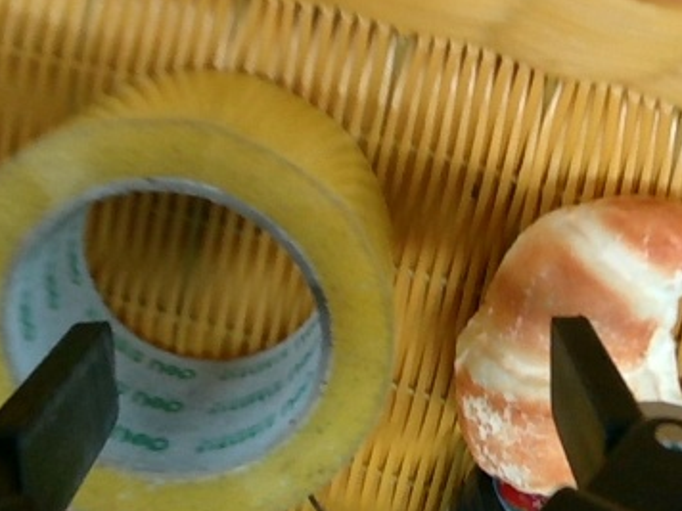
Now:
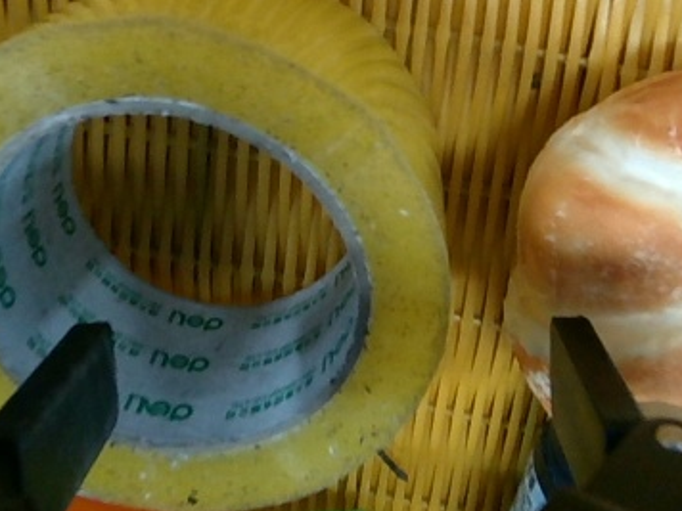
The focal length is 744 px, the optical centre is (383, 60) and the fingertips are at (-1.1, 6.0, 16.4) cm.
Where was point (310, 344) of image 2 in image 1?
[272, 394]
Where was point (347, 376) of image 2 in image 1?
[305, 418]
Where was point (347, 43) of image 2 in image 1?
[331, 147]
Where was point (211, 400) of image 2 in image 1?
[184, 437]
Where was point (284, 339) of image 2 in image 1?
[248, 390]
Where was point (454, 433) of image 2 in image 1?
[382, 491]
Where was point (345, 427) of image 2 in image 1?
[297, 464]
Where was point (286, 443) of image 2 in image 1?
[246, 474]
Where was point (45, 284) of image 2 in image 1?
[56, 324]
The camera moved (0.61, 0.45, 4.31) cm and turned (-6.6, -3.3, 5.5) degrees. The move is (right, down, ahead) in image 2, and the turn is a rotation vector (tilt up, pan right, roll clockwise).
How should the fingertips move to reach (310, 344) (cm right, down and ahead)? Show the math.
In image 1: (272, 394)
Lens distortion: small
With the camera's turn undone = (272, 394) rotated by (6.6, 3.3, -5.5) degrees = (346, 301)
Disparity in y = 301 − 344 = -43 px
Pixels from centre = 301 − 60 = 241 px
Depth = (focal length × move down − pixels from centre × move ahead) / disparity = (744 × 0.45 − 241 × 4.31) / (-43) = (334.8 − 1038.71) / (-43) = -703.91 / (-43) = 16.4 cm
Right of the camera = (x − centre x) × depth / focal length = (310 − 383) × 16.4 / 744 = -1.6 cm
Down from the camera = (y − centre y) × depth / focal length = (344 − 60) × 16.4 / 744 = 6.3 cm
Offset = (right, down, depth) − fingertips = (-1.6, 6.3, 16.4) − (-1.1, 6.0, 16.4) = (-0.5, 0.3, 0.0) cm
Would the fingertips close on that exact spot? yes
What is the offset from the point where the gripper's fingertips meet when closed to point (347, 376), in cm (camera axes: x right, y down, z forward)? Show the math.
In image 1: (305, 418)
Lens distortion: small
With the camera's turn undone = (305, 418) rotated by (6.6, 3.3, -5.5) degrees = (380, 320)
Disparity in y = 320 − 376 = -56 px
Pixels from centre = 320 − 60 = 260 px
Depth = (focal length × move down − pixels from centre × move ahead) / disparity = (744 × 0.45 − 260 × 4.31) / (-56) = (334.8 − 1120.6) / (-56) = -785.8 / (-56) = 14.0 cm
Right of the camera = (x − centre x) × depth / focal length = (347 − 383) × 14.0 / 744 = -0.7 cm
Down from the camera = (y − centre y) × depth / focal length = (376 − 60) × 14.0 / 744 = 5.9 cm
Offset = (right, down, depth) − fingertips = (-0.7, 5.9, 14.0) − (-1.1, 6.0, 16.4) = (0.4, -0.1, -2.4) cm
Would the fingertips close on that exact spot? yes
